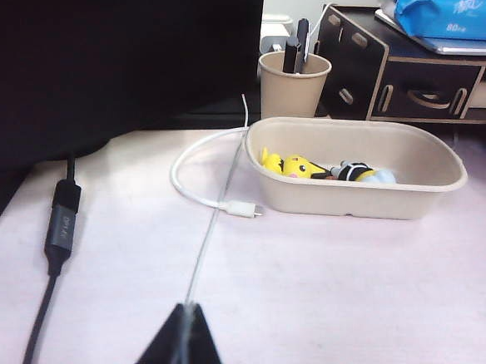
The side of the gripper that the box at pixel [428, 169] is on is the right.
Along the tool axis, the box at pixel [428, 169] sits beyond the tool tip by 24.6 cm.
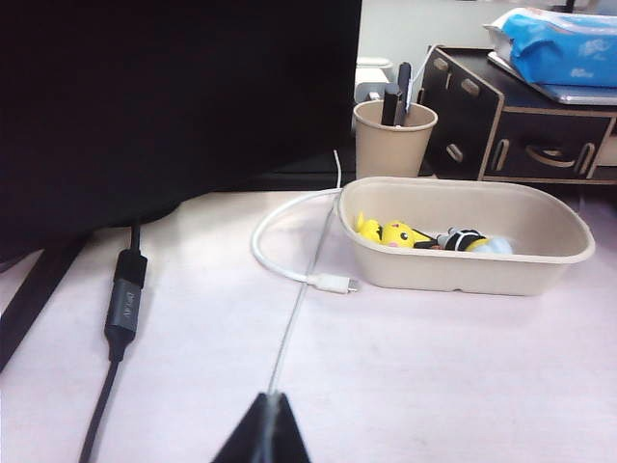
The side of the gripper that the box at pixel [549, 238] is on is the right.
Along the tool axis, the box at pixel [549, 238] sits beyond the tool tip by 24.4 cm.
